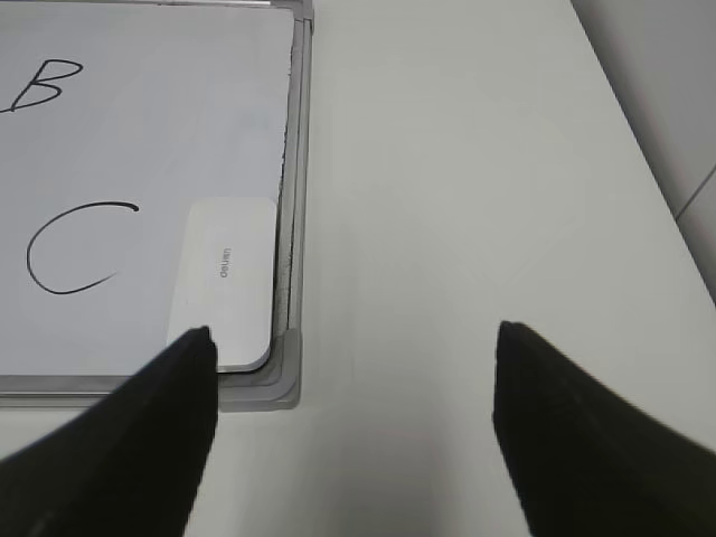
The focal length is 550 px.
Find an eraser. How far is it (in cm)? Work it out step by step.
Position in the image: (225, 280)
Edge pixels: (176, 281), (272, 287)
Span in the image = sqrt((272 - 176)^2 + (287 - 281)^2) = 96 px
True span ≈ 6.1 cm
Depth = focal length * true span / span in the image = 550 * 6.1 / 96 = 34.9 cm
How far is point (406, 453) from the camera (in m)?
0.332
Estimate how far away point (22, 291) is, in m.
0.375
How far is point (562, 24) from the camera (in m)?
0.626
